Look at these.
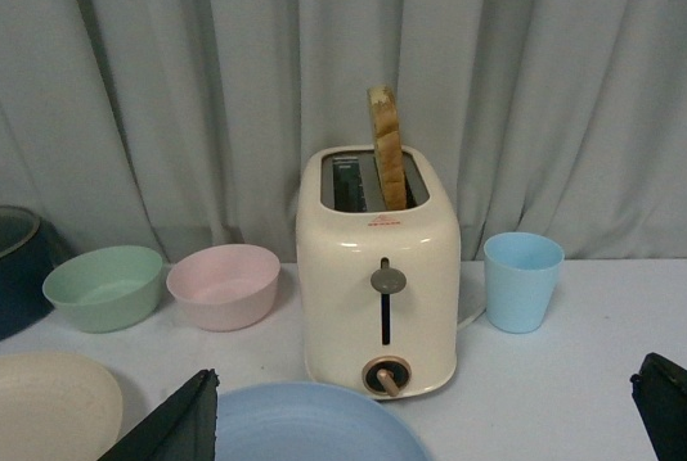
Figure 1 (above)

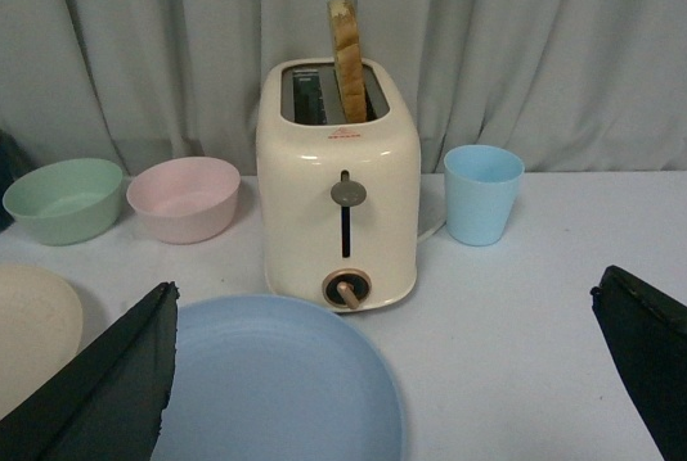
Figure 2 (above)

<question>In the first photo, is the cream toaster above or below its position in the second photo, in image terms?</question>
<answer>Below.</answer>
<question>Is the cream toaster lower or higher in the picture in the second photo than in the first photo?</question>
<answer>Higher.</answer>
